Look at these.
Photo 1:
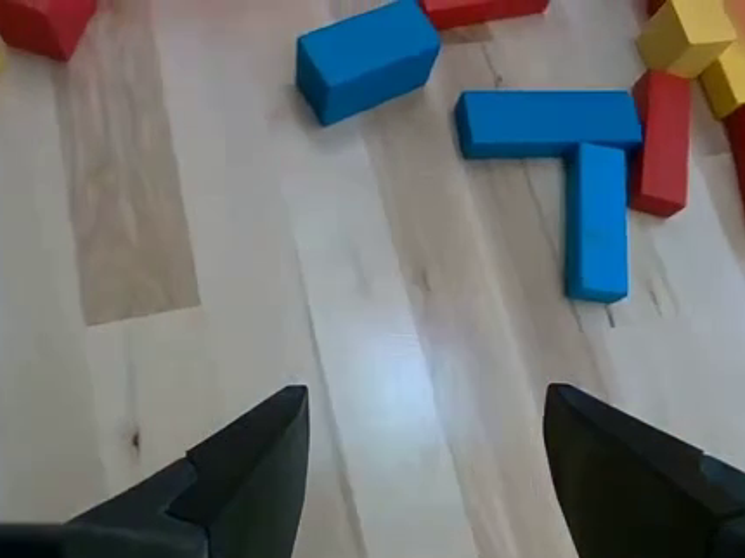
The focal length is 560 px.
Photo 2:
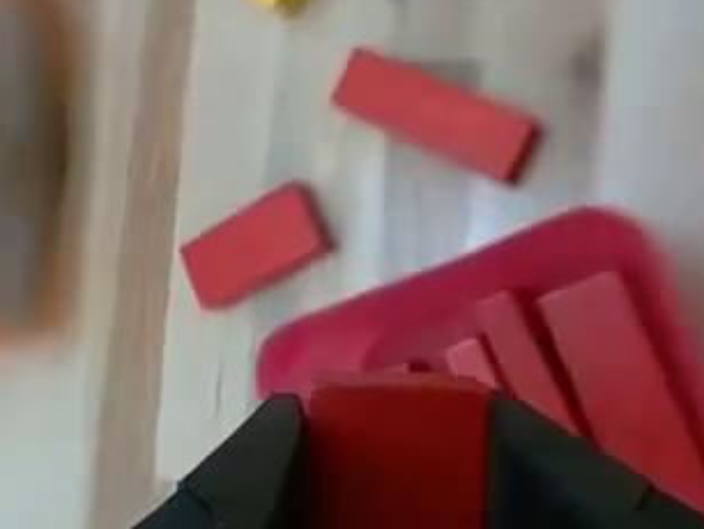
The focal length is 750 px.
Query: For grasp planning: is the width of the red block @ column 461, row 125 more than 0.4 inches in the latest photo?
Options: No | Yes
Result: Yes
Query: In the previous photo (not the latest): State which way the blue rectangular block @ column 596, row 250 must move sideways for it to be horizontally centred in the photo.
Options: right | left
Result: left
